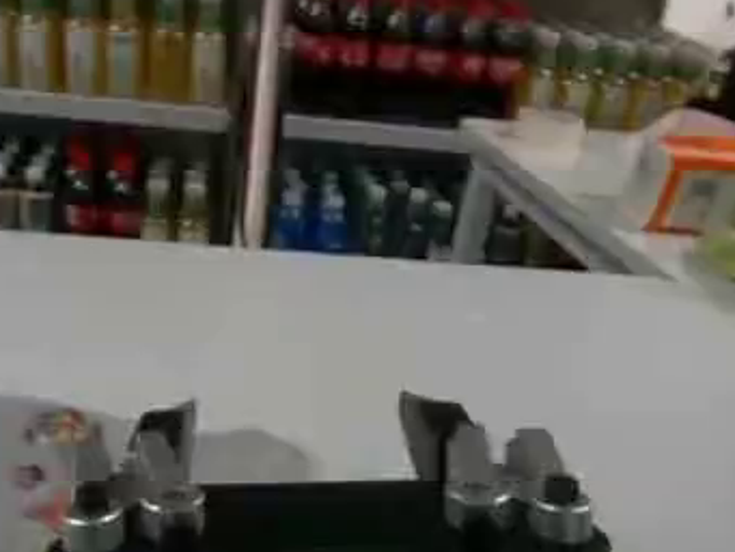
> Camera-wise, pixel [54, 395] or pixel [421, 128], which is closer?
Pixel [54, 395].
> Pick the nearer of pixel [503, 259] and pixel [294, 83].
Pixel [294, 83].
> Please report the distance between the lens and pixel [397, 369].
44.6 centimetres.
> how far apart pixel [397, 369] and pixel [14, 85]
101.6 centimetres.
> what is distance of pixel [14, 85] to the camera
115.3 centimetres.
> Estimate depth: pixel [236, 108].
119.7 centimetres.
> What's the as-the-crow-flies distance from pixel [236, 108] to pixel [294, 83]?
13.0 centimetres.
